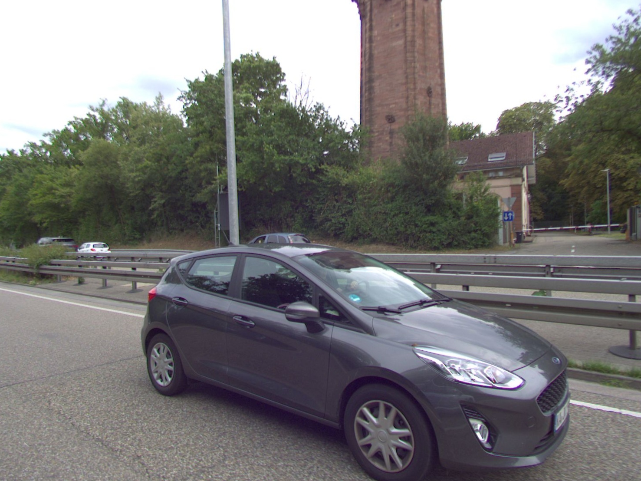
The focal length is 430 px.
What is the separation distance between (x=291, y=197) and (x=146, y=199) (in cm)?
2375

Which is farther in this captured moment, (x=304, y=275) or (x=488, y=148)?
(x=488, y=148)

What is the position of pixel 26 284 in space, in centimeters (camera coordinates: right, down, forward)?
(-976, 142, 1387)

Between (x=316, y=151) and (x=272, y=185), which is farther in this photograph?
(x=272, y=185)

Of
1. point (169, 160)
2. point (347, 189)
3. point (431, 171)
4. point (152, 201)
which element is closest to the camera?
point (431, 171)

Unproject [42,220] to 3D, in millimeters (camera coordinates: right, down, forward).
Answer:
(-42805, -3024, 64496)

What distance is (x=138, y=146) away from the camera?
41.0 metres

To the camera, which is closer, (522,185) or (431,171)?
(431,171)

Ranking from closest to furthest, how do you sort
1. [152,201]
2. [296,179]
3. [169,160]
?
[296,179] → [169,160] → [152,201]

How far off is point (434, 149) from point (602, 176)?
36.2m

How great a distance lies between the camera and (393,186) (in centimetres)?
2632

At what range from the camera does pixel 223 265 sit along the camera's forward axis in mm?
4943

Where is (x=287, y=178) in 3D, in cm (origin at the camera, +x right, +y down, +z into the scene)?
(-273, -497, 3561)

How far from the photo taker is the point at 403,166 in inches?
1076

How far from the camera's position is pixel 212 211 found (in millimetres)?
35183

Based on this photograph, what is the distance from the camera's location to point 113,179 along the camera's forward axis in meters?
47.3

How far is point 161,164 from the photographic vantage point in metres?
42.0

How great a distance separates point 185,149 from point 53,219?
1580 inches

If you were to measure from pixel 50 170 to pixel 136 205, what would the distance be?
16.8 m

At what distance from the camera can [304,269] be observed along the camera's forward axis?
196 inches

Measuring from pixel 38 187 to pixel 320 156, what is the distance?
48406 millimetres

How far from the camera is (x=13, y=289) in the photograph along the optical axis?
1193 cm

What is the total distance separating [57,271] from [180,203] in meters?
26.9
